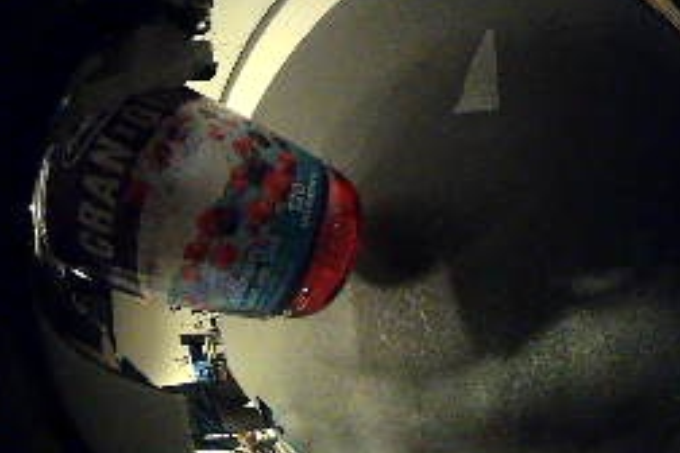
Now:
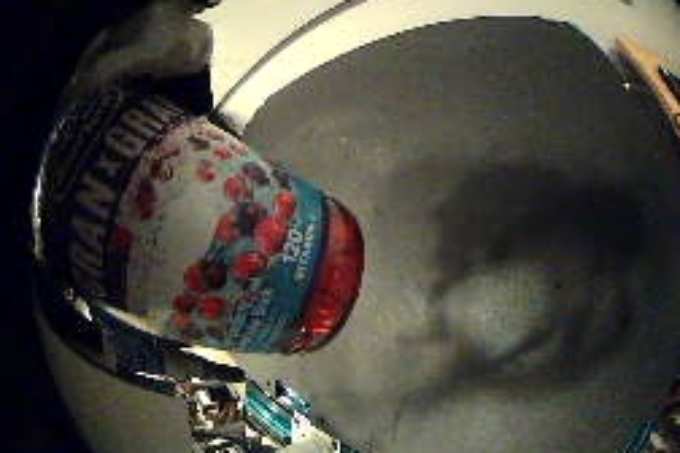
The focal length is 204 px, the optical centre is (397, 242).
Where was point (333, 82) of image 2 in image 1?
[261, 111]
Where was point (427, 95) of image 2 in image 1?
[306, 70]
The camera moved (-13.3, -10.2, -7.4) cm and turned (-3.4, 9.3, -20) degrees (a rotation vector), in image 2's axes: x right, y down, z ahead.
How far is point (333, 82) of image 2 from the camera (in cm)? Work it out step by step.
Same point in image 1: (261, 111)
Lens distortion: too large to triangulate
Depth ≈ 44.8 cm
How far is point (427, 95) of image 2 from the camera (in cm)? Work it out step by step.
Same point in image 1: (306, 70)
Lens distortion: too large to triangulate
Depth ≈ 29.9 cm
